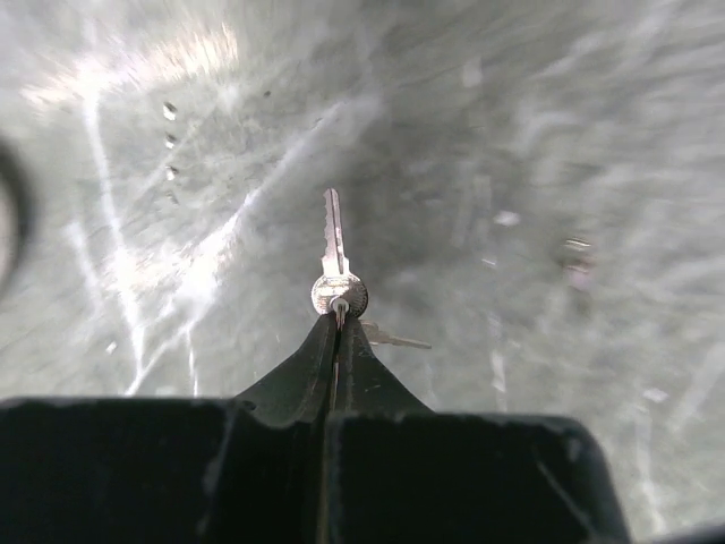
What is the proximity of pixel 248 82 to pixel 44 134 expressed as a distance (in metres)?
0.07

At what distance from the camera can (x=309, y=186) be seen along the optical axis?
15.9 centimetres

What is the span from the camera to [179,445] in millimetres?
32

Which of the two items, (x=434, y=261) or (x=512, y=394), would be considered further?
(x=512, y=394)

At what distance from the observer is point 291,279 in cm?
17.4

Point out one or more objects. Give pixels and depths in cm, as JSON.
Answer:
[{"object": "key", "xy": [332, 244], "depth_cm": 16.0}]

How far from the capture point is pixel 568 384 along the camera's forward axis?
0.22 metres

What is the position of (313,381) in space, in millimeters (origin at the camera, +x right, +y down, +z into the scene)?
(-10, 22, 91)

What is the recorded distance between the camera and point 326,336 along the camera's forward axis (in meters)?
0.12

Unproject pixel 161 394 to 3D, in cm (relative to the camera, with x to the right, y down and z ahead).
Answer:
(-8.5, 5.1, 18.7)

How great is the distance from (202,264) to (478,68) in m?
0.12

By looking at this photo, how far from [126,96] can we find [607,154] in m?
0.17

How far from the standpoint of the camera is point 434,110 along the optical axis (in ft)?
0.51

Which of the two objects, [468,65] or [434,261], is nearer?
[468,65]

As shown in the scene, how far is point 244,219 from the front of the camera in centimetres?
16.1

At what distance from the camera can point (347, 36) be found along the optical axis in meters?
0.14

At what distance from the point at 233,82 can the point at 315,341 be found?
8.8cm

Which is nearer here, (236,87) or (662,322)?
(236,87)
